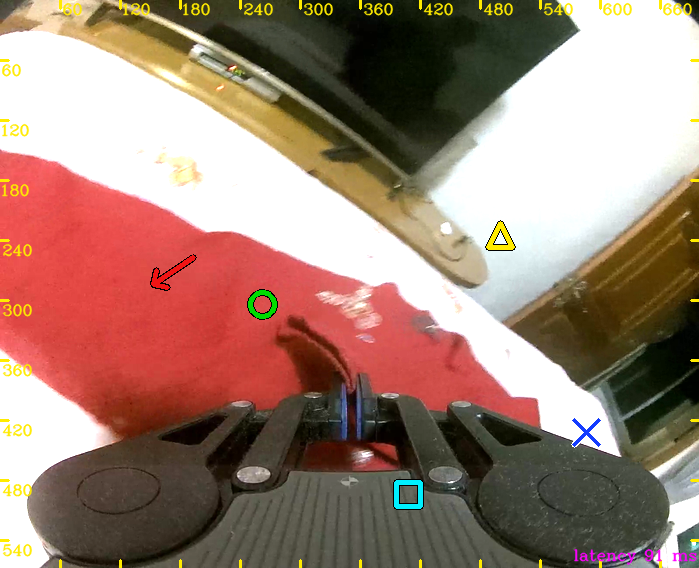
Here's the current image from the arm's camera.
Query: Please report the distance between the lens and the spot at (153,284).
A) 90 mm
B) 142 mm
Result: B
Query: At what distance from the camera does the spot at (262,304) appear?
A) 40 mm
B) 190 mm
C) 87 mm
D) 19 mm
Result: B
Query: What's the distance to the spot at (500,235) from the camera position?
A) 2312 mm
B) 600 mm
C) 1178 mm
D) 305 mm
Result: C
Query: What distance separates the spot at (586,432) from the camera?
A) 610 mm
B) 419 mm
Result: A
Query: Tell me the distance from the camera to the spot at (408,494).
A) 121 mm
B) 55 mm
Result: B
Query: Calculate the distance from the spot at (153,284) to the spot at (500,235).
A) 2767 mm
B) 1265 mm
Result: B
